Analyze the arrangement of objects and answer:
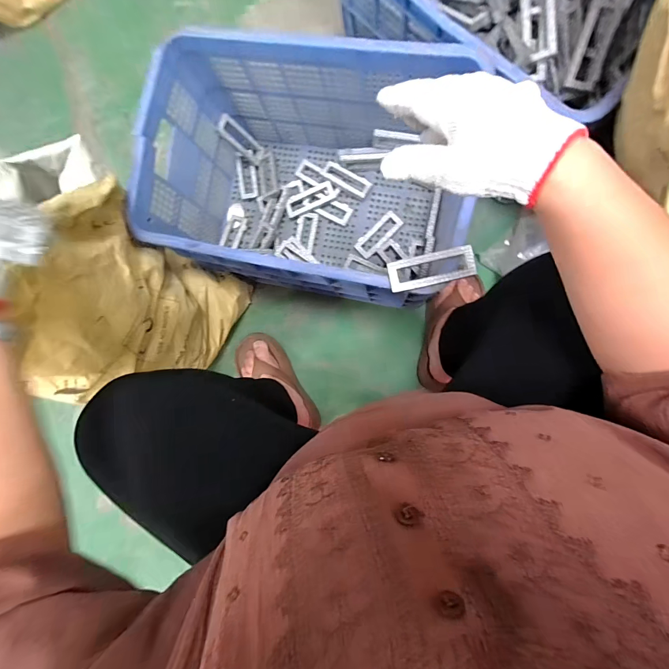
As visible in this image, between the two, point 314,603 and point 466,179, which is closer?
point 314,603

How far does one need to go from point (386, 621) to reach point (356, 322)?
2.186ft

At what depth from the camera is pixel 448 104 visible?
0.26m

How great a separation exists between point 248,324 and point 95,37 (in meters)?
0.87

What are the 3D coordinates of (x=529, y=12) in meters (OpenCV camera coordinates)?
(0.285, -0.472, 0.492)

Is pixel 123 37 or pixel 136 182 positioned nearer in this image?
pixel 136 182

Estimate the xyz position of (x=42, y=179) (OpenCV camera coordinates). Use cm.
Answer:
(-43.4, -23.1, 50.0)

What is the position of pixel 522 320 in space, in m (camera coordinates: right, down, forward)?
(0.193, -0.015, 0.346)

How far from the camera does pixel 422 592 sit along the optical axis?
0.486ft

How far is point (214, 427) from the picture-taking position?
40.4cm

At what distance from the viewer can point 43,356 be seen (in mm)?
388

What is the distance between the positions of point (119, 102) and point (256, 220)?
0.52m

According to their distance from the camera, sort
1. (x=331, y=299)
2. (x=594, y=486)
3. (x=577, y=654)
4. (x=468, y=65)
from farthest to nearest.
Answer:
(x=331, y=299)
(x=468, y=65)
(x=594, y=486)
(x=577, y=654)

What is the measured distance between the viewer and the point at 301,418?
26.91 inches

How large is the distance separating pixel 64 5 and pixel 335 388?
1228 mm

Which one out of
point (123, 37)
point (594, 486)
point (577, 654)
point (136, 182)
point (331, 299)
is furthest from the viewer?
point (123, 37)

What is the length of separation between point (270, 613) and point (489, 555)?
10.5 centimetres

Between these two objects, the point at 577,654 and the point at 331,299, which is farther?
the point at 331,299

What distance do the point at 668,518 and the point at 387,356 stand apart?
648mm

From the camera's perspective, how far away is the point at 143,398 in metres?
0.35

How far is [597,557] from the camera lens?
5.67 inches

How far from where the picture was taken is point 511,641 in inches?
5.42

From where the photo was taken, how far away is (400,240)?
736mm
